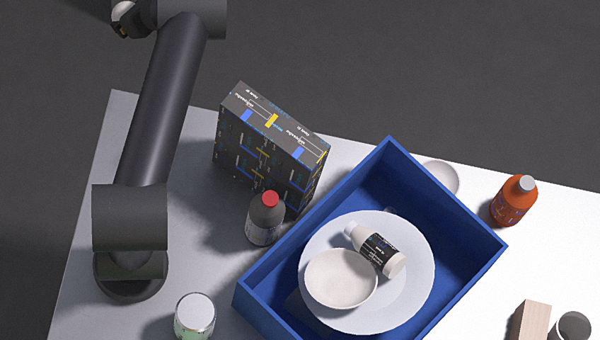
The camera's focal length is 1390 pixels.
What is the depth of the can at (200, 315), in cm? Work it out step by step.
True span ≈ 7.3 cm
Endpoints: (175, 315), (216, 315)
Span in pixels = 216 − 175 = 41 px
Distance from the camera = focal length × true span / span in pixels = 1390 × 7.3 / 41 = 247.5 cm
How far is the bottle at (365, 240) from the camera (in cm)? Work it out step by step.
True span ≈ 12.8 cm
Endpoints: (347, 224), (400, 270)
Span in pixels = √((400 − 347)² + (270 − 224)²) = 70 px
Distance from the camera = focal length × true span / span in pixels = 1390 × 12.8 / 70 = 254.2 cm
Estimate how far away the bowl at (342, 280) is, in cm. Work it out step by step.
True span ≈ 12.4 cm
Endpoints: (315, 257), (366, 301)
Span in pixels = √((366 − 315)² + (301 − 257)²) = 67 px
Distance from the camera = focal length × true span / span in pixels = 1390 × 12.4 / 67 = 257.3 cm
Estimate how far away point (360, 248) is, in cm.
250.8
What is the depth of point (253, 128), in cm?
242.0
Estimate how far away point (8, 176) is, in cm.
355.4
